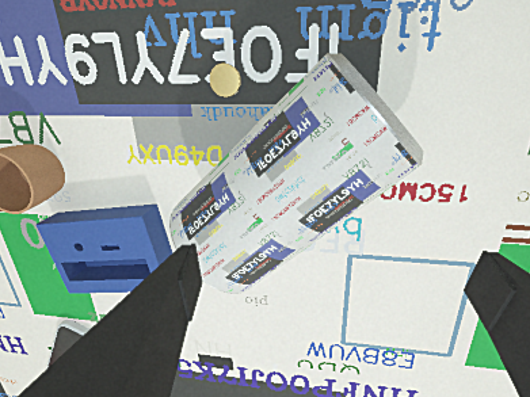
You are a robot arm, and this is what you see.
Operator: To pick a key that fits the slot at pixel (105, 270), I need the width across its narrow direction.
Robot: 0.7 inches.
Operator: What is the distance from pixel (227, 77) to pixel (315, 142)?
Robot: 3.4 inches.
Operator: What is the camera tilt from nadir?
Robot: 26 deg.
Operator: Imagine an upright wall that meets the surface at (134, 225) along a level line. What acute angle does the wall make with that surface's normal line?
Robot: 0 deg.
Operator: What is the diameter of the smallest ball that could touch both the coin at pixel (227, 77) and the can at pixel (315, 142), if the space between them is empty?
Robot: 1.2 inches.
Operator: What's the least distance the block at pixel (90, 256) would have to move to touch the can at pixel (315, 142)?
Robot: 1.4 inches.
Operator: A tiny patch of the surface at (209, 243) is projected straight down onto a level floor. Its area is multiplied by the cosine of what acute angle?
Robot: 15 deg.
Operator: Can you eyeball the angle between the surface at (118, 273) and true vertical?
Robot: 1 deg.
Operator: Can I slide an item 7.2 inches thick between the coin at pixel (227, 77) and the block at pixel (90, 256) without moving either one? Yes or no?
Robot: No.
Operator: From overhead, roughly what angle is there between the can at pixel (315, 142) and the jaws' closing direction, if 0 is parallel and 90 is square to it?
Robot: 45 deg.
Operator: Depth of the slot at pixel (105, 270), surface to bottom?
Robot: 0.8 inches.
